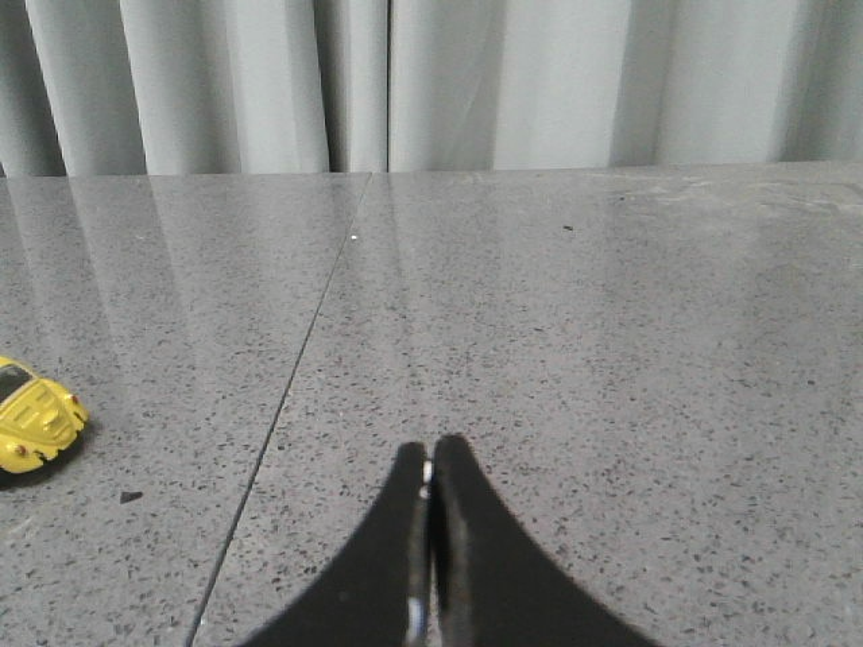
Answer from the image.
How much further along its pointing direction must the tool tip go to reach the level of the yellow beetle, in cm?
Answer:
12.4 centimeters
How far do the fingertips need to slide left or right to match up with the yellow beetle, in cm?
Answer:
left by 14.9 centimeters
